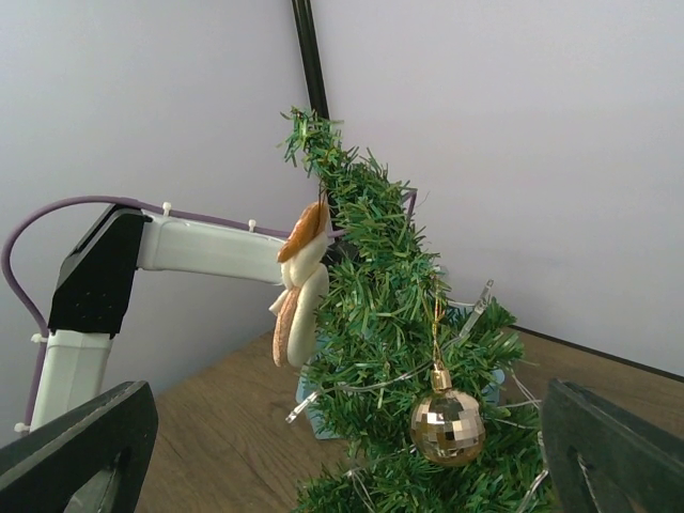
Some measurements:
Could you estimate how far the gold bauble at (447, 428) is from the fingertips of the gripper?
A: 17.0 cm
B: 12.1 cm
-> B
side-to-side offset of the tree at (376, 315) from fingertips
-> Right: 1.8 cm
What's the camera depth reading for the tree at (376, 315)?
A: 34.6 cm
B: 16.3 cm
C: 23.7 cm
-> C
